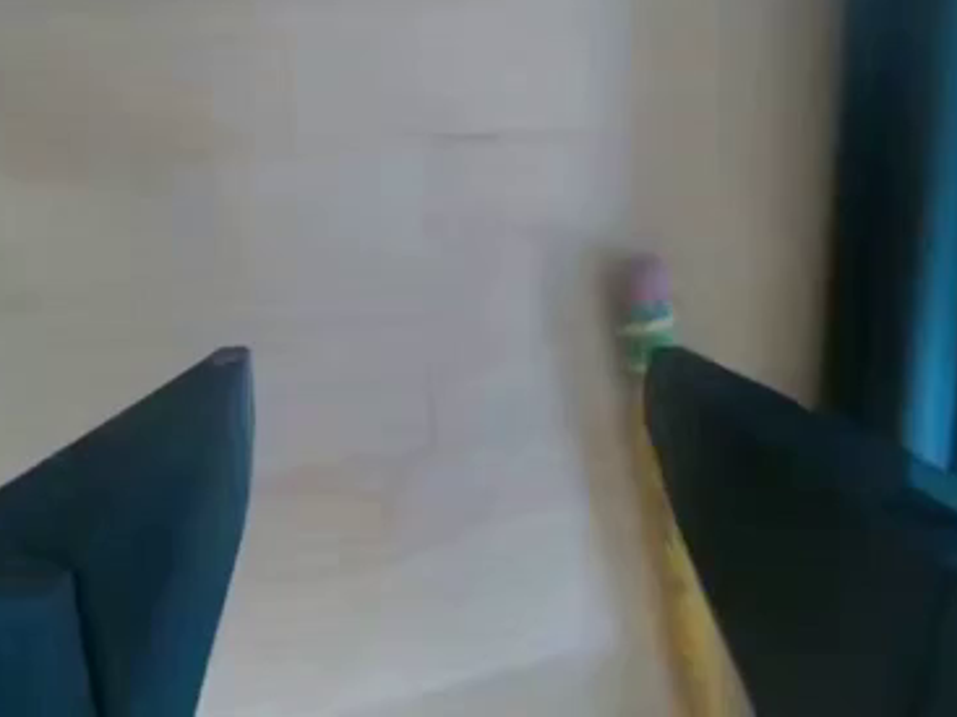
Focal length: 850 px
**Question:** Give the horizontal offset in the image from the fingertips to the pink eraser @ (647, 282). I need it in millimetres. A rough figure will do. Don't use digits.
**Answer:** Right by thirty-one millimetres

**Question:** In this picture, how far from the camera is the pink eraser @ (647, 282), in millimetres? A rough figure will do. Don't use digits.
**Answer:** One hundred thirty-two millimetres

